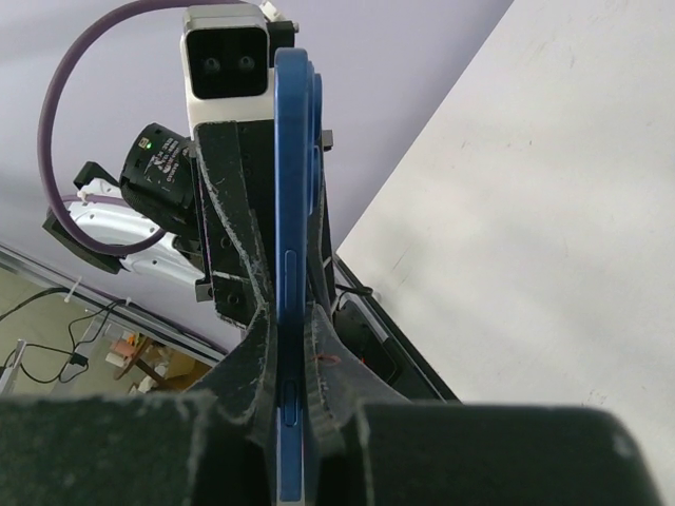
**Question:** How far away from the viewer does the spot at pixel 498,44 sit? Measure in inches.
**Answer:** The spot at pixel 498,44 lies at roughly 29.9 in from the camera.

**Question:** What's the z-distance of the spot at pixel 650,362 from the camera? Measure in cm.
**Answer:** The spot at pixel 650,362 is at a depth of 32.8 cm.

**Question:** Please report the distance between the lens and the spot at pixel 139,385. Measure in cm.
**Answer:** The spot at pixel 139,385 appears at a camera distance of 331.9 cm.

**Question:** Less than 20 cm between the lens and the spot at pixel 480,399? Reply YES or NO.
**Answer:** NO.

